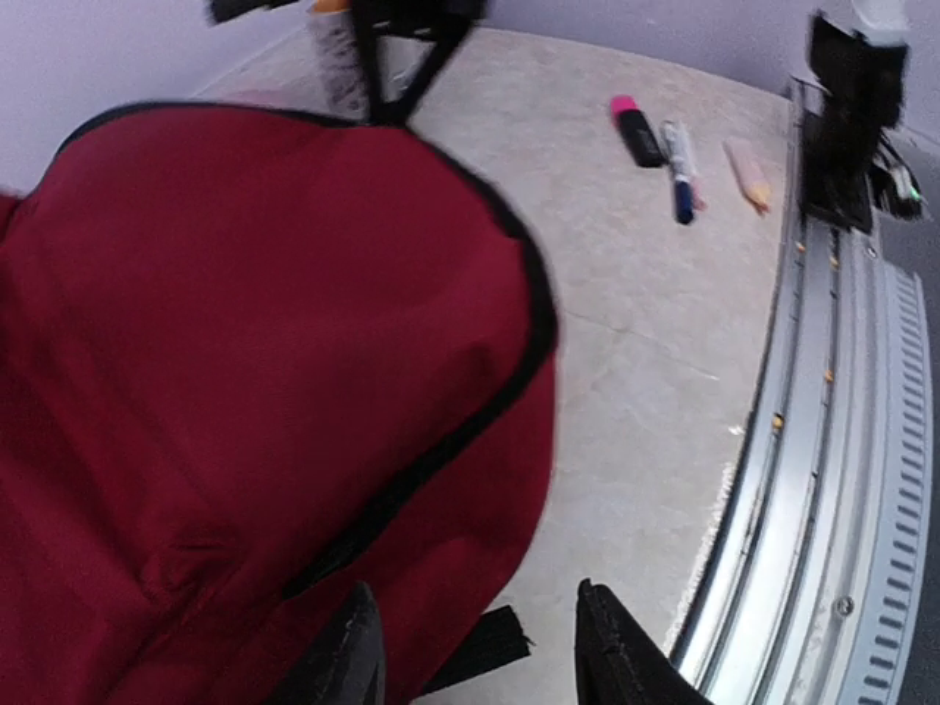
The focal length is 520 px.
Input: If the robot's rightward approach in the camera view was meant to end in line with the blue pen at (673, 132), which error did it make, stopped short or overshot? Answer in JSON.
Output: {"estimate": "stopped short"}
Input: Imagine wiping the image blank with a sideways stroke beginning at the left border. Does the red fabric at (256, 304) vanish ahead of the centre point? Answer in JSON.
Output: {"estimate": "yes"}
